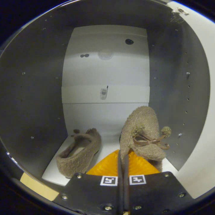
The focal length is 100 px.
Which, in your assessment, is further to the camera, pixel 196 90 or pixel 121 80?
pixel 121 80

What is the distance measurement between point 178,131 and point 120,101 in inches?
9.48

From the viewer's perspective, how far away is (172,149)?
0.190 metres

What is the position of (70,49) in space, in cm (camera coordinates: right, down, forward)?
(-17.0, -27.8, 32.7)

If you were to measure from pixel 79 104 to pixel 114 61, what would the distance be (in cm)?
23.6

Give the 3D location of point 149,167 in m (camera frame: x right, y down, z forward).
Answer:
(0.042, 0.074, 0.079)

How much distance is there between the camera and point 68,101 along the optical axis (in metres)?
0.367

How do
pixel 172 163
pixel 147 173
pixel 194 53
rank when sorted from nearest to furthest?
pixel 147 173, pixel 194 53, pixel 172 163

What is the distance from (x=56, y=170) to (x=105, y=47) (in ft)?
1.651

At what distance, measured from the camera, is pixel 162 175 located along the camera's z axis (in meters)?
0.054

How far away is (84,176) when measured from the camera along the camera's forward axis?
65mm

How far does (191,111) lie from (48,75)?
382 mm

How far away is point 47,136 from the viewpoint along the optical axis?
0.235m

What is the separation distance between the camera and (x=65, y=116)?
381 mm

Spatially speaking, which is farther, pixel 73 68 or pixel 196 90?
pixel 73 68

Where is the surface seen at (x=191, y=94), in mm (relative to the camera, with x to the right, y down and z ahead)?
(163, -34, 141)

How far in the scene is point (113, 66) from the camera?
0.350 metres

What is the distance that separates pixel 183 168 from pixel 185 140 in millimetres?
80

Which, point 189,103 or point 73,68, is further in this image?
point 73,68

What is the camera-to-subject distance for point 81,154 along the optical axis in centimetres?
17.7

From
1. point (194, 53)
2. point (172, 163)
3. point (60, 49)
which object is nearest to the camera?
point (194, 53)

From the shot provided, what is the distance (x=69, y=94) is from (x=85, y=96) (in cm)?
6.6

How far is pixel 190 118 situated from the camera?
14.2 centimetres
